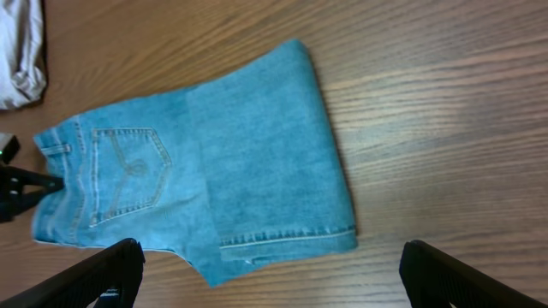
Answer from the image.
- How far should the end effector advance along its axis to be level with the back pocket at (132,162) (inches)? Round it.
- Roughly 11 inches.
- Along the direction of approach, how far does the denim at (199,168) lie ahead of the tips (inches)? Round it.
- Still 10 inches.
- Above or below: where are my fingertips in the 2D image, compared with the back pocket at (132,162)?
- The fingertips appear below the back pocket at (132,162) in the 2D image.
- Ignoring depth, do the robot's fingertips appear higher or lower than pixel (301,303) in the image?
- The robot's fingertips are higher in the image.
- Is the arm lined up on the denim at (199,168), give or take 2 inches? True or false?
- False.
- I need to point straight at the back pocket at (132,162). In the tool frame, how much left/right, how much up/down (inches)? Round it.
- It's 8 inches to the left and 4 inches down.
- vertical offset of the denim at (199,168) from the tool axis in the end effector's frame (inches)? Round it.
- In gripper coordinates, the vertical correction needed to align with the denim at (199,168) is 4 inches down.
